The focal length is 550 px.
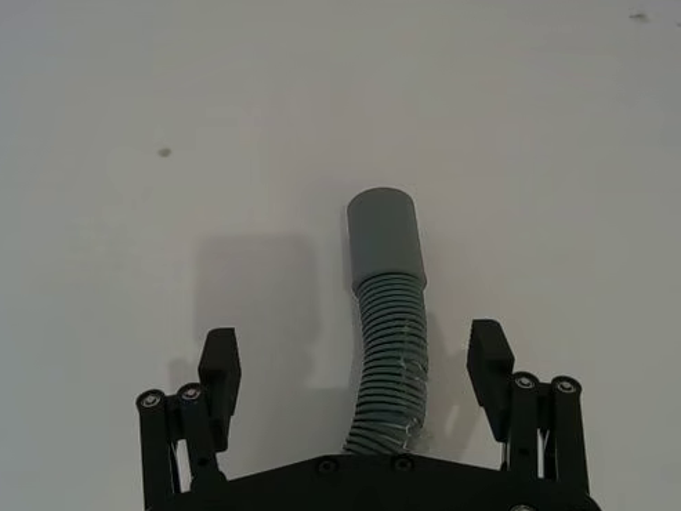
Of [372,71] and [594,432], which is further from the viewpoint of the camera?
[372,71]

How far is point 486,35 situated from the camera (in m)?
0.272

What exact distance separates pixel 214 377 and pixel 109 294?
0.076 m

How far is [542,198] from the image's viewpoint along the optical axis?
231 millimetres

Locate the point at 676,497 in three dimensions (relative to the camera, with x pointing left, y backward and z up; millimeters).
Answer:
(-114, -181, -82)

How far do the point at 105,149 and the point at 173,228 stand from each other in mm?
53

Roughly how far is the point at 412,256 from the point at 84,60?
0.635ft

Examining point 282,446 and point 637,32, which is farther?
point 637,32

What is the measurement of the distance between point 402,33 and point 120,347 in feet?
0.647

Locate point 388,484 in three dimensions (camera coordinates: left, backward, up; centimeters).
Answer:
(-1.0, -11.0, -4.7)

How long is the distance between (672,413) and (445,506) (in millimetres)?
132

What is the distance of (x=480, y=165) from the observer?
0.237 m

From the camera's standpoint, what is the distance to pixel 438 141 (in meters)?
0.242

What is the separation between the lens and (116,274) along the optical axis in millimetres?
210

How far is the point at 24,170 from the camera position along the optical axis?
232 millimetres

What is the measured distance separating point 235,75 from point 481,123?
0.117 meters

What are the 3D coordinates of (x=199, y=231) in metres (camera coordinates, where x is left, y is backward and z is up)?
(0.057, -0.219, 0.010)

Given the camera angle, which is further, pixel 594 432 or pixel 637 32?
pixel 637 32

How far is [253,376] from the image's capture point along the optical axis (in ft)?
0.637

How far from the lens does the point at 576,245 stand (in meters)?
0.222

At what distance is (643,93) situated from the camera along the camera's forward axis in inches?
10.09
